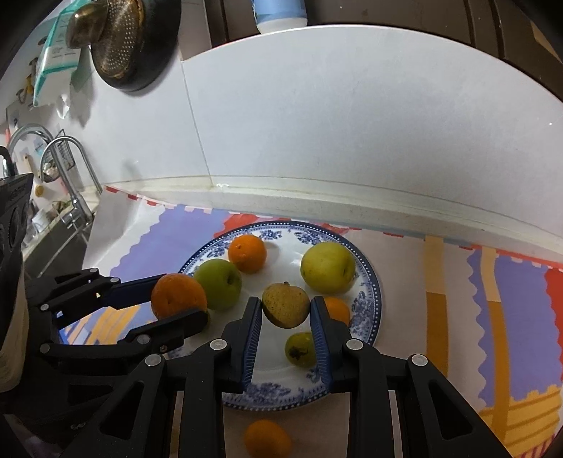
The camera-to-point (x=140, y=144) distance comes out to 32.8 cm.
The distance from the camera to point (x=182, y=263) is 26.2 cm.
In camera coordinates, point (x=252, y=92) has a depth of 21.4 cm.
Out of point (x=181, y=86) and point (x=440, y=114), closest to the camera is point (x=440, y=114).
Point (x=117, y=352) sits 6.8 cm from the camera.
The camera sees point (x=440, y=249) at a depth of 20.9 cm.
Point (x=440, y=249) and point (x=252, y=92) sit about 28.2 cm from each other.
